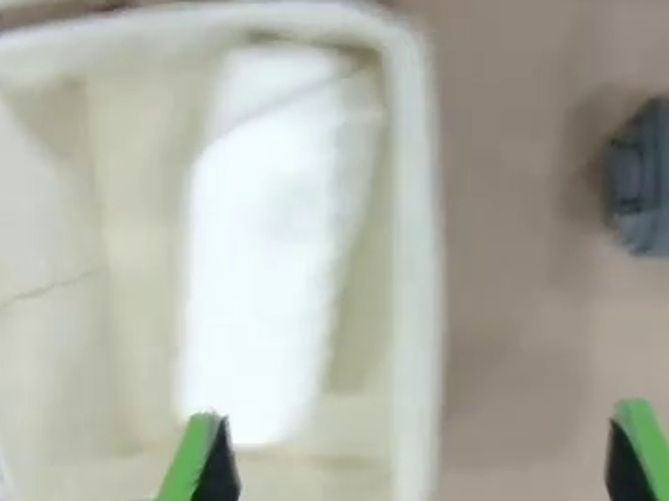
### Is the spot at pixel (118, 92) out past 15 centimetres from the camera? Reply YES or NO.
YES.

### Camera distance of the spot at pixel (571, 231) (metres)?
Depth: 0.372 metres.

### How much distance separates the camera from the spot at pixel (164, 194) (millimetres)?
Approximately 401 millimetres.

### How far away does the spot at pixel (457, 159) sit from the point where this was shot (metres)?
Approximately 0.371 metres.

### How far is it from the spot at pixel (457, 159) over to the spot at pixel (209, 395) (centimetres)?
18.9 centimetres or so.

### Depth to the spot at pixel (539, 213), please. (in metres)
Looks like 0.372 metres.

